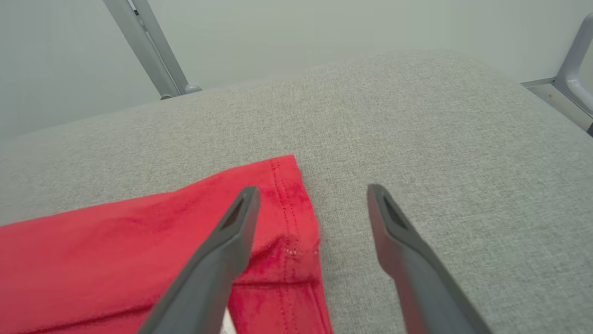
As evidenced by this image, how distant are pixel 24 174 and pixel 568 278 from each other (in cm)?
43.7

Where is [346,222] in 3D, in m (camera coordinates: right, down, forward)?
(0.031, 0.034, 0.170)

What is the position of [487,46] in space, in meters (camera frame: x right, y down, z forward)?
(0.450, -0.283, 0.628)

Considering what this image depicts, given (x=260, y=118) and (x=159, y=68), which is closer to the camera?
(x=260, y=118)

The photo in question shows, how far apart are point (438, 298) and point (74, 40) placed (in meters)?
0.739

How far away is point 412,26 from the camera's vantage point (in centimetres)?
59.1

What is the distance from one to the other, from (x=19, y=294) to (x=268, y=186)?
15.5 cm

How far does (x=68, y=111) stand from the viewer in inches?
25.63

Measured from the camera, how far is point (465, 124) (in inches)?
8.62

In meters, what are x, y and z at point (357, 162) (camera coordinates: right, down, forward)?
(0.046, -0.003, 0.204)

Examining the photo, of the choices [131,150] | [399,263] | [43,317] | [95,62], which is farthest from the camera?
[95,62]

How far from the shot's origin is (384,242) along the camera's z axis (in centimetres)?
8.3

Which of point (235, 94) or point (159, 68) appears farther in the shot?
point (159, 68)

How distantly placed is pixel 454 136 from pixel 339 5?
1.512 feet

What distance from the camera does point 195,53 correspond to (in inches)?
23.80

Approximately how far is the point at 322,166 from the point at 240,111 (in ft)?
0.405

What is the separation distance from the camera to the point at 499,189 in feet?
0.562

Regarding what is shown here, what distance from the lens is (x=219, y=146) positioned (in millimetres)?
244

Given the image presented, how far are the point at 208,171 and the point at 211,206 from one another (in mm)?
52

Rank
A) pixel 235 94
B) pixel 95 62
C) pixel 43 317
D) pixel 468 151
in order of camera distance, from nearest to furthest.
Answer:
pixel 43 317 → pixel 468 151 → pixel 235 94 → pixel 95 62

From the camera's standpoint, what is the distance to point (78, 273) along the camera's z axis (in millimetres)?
157

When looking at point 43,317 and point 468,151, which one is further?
point 468,151

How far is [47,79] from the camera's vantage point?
593 millimetres
